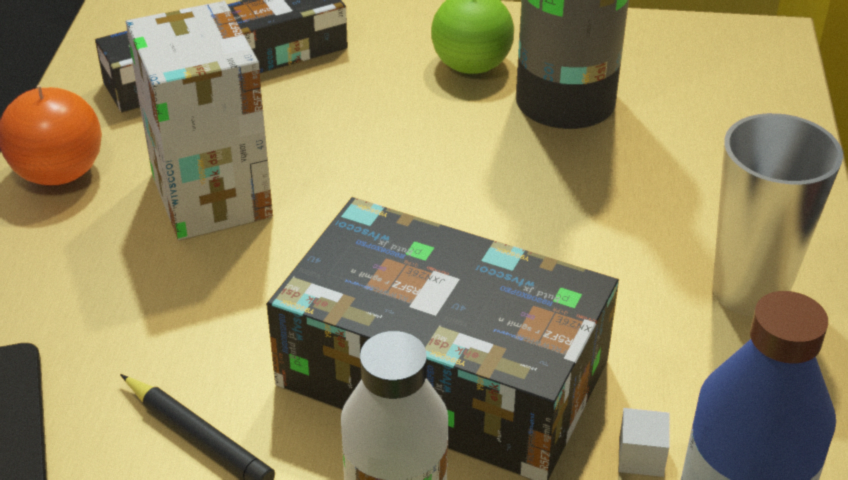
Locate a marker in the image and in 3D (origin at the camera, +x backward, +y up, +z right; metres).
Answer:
(201, 432), at (-0.728, -0.107, -0.124)

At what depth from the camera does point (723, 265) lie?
0.80 metres

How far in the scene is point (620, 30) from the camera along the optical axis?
0.92 m

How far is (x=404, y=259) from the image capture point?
29.63 inches

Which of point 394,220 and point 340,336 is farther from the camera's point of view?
point 394,220

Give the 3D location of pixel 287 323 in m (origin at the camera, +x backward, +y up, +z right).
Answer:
(-0.729, -0.047, -0.076)

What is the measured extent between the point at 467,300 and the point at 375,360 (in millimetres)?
146

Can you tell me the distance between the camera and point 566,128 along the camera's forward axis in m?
0.96

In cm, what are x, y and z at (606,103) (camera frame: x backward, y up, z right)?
(-95.9, 10.0, 13.4)

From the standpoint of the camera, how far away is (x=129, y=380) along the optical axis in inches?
29.99

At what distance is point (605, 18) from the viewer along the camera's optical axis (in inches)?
35.57

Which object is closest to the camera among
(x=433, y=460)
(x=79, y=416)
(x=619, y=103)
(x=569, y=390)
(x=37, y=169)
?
(x=433, y=460)

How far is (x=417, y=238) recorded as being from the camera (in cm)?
76.6

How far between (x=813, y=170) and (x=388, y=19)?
41.4 centimetres

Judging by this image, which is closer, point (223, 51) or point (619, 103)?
point (223, 51)

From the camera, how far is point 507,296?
2.395ft

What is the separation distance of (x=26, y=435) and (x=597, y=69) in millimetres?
461

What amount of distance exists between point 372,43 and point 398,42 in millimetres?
21

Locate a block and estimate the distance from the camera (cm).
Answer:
(644,442), 70.8 cm
